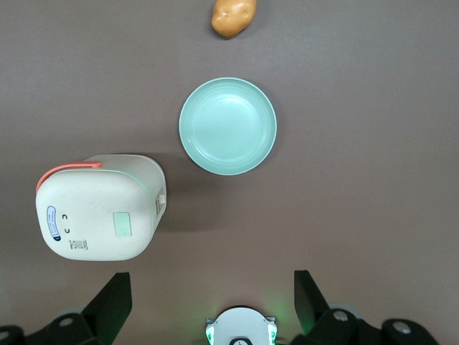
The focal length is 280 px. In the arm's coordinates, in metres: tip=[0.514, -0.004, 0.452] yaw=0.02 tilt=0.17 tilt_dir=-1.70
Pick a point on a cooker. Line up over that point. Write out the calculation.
Cooker: pixel (100, 208)
Going straight down, the gripper lands at: (234, 134)
Gap right in the picture: about -0.213 m
Gap up in the picture: about -0.084 m
Picture right, in the arm's axes = (cos(yaw), sin(yaw)) = (cos(0.02), sin(0.02)) = (1.000, 0.020)
Picture up, in the arm's axes = (-sin(yaw), cos(yaw)) = (-0.020, 1.000)
Move = gap right * picture right + gap up * picture up = -0.213 * (1.000, 0.020) + (-0.084) * (-0.020, 1.000) = (-0.211, -0.088) m
Goal = tip + move = (0.514, -0.004) + (-0.211, -0.088) = (0.303, -0.092) m
Length of the move = sqrt((-0.211)^2 + (-0.088)^2) = 0.229 m
Lined up already (within 0.02 m)? 0.229 >= 0.02, so no
